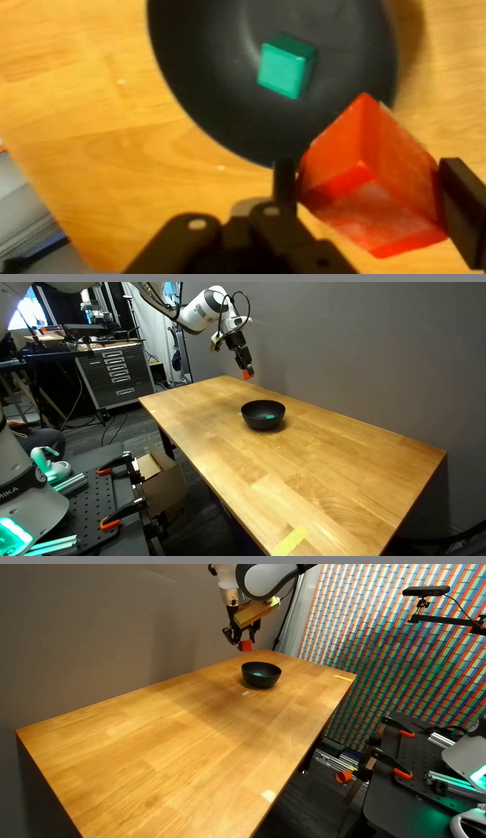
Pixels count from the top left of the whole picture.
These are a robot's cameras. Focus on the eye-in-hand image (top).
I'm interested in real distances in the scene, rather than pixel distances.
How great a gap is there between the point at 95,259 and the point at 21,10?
1.267 ft

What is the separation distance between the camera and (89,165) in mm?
589

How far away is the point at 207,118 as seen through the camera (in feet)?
1.252

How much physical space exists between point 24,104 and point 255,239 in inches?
21.37

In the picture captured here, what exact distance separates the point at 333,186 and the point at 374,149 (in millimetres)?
16

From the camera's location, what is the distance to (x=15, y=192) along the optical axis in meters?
0.992

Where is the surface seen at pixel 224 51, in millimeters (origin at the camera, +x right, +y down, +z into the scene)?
(-14, -69, 377)

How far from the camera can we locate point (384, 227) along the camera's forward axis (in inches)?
5.67

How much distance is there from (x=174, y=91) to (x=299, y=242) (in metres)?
0.288

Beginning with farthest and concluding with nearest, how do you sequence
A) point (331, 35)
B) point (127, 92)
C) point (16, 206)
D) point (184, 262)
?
point (16, 206) → point (127, 92) → point (331, 35) → point (184, 262)

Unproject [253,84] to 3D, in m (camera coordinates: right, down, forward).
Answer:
(0.009, -0.043, 0.382)

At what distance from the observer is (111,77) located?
1.582 feet

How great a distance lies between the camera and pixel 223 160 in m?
0.466

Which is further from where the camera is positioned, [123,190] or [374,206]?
[123,190]

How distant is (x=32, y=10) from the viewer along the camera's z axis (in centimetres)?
48.5

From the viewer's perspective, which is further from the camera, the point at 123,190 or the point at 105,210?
the point at 105,210

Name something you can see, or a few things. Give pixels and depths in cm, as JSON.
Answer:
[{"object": "black bowl", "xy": [191, 22], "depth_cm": 36.1}, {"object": "green block", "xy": [285, 68], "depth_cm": 33.5}, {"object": "red block", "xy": [374, 181], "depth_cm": 12.9}]

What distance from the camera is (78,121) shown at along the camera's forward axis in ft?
1.803
